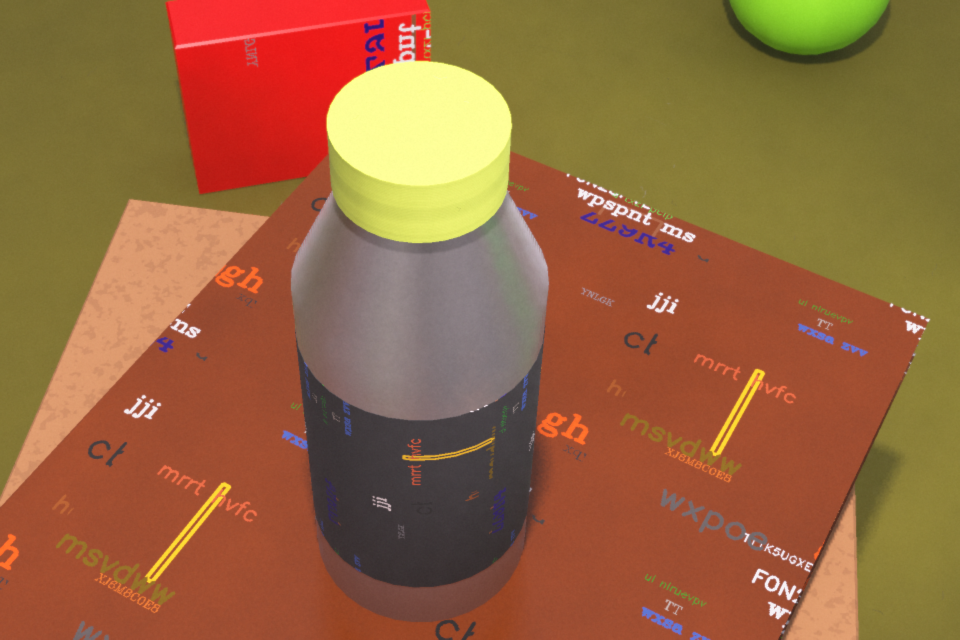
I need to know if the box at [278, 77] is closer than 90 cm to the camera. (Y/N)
Y.
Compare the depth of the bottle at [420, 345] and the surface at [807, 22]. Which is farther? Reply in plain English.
Probably the surface at [807, 22].
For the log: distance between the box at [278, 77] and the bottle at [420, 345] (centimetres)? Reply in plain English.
Just about 29.1 cm.
